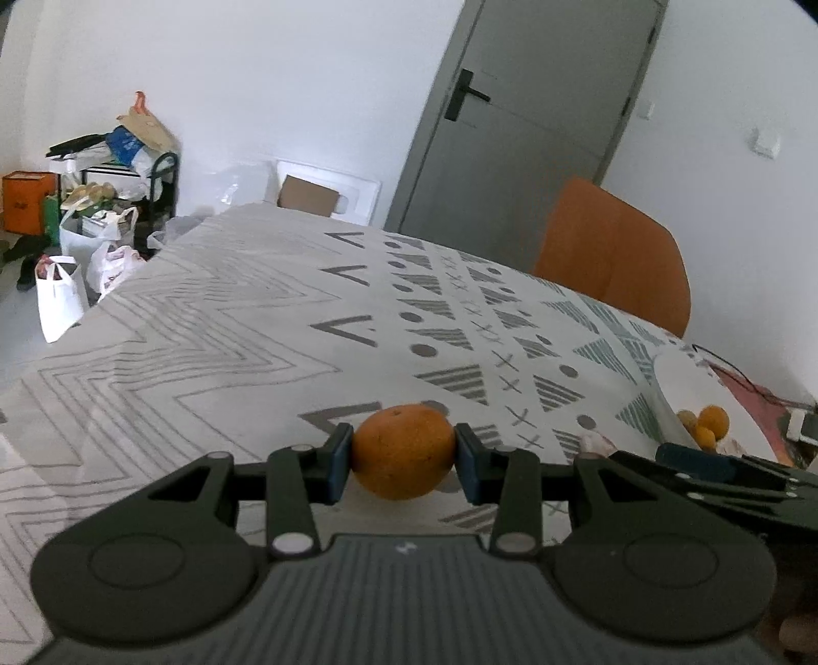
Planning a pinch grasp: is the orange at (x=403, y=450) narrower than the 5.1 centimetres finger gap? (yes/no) Yes.
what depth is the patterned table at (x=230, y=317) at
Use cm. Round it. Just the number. 21
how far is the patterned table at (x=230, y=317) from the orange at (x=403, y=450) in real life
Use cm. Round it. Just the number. 15
